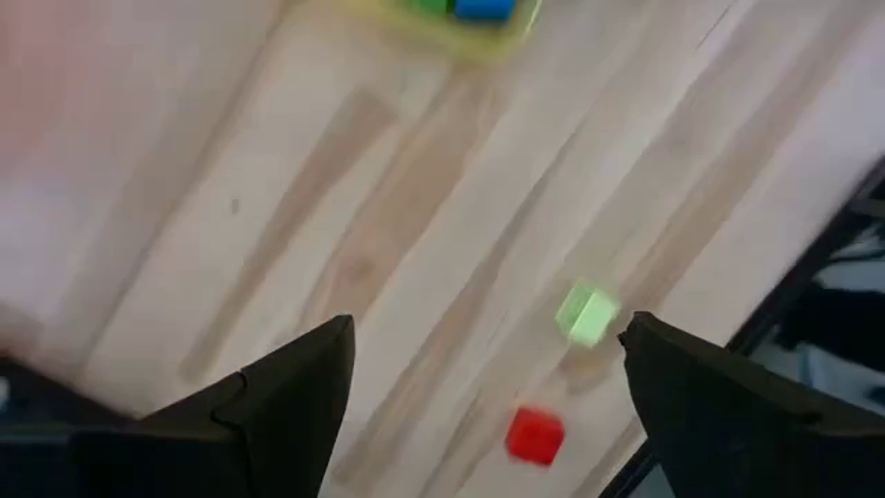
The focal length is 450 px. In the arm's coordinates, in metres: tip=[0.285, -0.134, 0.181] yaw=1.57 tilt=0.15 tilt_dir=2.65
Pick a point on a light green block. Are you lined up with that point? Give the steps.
Light green block: at (588, 311)
Where the gripper would land: (441, 221)
Offset right in the image ≈ 0.091 m
Offset up in the image ≈ -0.054 m
Image right, in the arm's axes = (cos(yaw), sin(yaw)) = (cos(1.57), sin(1.57)) = (0.001, 1.000)
Image up, in the arm's axes = (-sin(yaw), cos(yaw)) = (-1.000, 0.001)
Move = offset right × image right + offset up × image up = 0.091 × (0.001, 1.000) + (-0.054) × (-1.000, 0.001) = (0.054, 0.091) m
Target = tip + move = (0.285, -0.134) + (0.054, 0.091) = (0.339, -0.043) m
Distance to move = √(0.054² + 0.091²) = 0.106 m
Lined up (within 0.02 m)? 0.106 ≥ 0.02, so no
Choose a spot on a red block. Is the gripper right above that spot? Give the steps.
Red block: at (534, 435)
Where the gripper would land: (441, 221)
Offset right in the image ≈ 0.063 m
Offset up in the image ≈ -0.148 m
Image right, in the arm's axes = (cos(yaw), sin(yaw)) = (cos(1.57), sin(1.57)) = (0.001, 1.000)
Image up, in the arm's axes = (-sin(yaw), cos(yaw)) = (-1.000, 0.001)
Move = offset right × image right + offset up × image up = 0.063 × (0.001, 1.000) + (-0.148) × (-1.000, 0.001) = (0.148, 0.063) m
Target = tip + move = (0.285, -0.134) + (0.148, 0.063) = (0.433, -0.071) m
Distance to move = √(0.148² + 0.063²) = 0.161 m
Lined up (within 0.02 m)? 0.161 ≥ 0.02, so no
